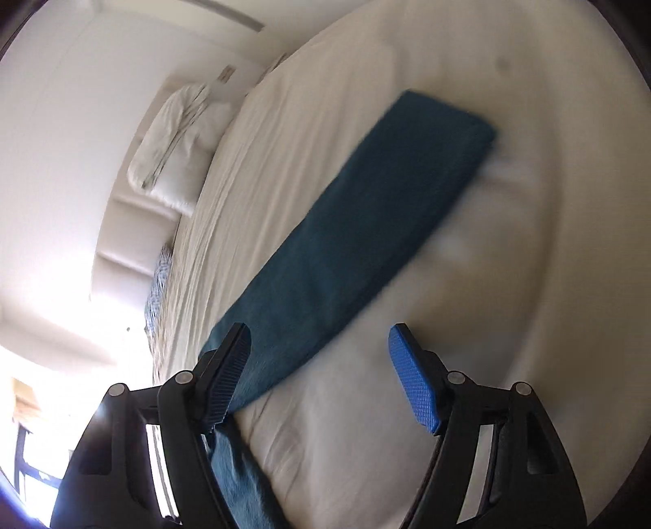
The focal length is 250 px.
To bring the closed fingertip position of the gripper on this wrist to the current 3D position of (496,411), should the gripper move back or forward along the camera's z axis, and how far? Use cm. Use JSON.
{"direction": "back", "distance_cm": 7.5}

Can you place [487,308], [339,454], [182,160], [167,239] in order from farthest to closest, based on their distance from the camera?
[167,239] > [182,160] > [339,454] > [487,308]

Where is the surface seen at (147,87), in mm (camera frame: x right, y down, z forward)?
(-1203, -1234, 1119)

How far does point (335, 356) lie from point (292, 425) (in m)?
0.088

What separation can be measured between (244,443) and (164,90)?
6.353ft

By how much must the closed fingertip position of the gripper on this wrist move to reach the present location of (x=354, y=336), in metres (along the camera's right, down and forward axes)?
(0.025, 0.019, 0.054)

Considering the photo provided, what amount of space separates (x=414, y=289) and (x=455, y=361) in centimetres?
5.4

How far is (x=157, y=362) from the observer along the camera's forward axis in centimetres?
105.8

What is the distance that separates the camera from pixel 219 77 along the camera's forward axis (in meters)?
1.303

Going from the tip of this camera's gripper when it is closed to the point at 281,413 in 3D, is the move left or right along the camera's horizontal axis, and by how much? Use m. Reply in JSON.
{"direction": "left", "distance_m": 0.038}

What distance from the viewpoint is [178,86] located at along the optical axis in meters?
1.200

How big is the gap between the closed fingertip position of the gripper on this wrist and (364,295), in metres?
0.060

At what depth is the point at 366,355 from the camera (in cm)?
17.0

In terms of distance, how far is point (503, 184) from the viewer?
0.118m

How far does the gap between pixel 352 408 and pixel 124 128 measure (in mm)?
1997

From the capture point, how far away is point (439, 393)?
65 mm

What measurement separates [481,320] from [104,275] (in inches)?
83.86

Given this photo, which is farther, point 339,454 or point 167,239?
point 167,239

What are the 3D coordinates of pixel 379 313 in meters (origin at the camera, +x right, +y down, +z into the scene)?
(0.042, 0.035, 0.171)

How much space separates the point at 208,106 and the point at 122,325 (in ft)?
6.179

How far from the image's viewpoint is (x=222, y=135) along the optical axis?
37.89 inches

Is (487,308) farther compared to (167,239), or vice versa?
(167,239)

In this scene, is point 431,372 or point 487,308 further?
point 487,308

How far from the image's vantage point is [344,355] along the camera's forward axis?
0.185 metres

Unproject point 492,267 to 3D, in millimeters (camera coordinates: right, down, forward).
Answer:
(96, 3, 117)

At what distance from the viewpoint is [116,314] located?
5.126ft

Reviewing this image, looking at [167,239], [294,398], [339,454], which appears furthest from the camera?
[167,239]
